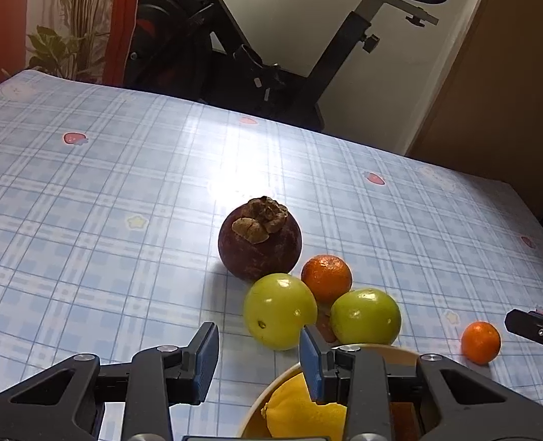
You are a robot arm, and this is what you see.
Along the viewing direction, how far away is the exercise bike seen at [244, 52]? Measure in cm. Leave out the unit.
84.2
Is the mandarin seen at [326, 277] nearer the camera than point [363, 406], or is it the reverse?
point [363, 406]
Can you tell me which is farther away, the dark mangosteen seen at [260, 244] or the yellow bowl seen at [254, 428]?
dark mangosteen
What is the true 3D distance from the exercise bike seen at [244, 52] to the yellow bowl seen at [254, 428]? Measure in cm. Leave out the unit.
84.5
From where this photo was taken, how far away is point [472, 160]? Measure in cm. Leave out the unit.
64.0
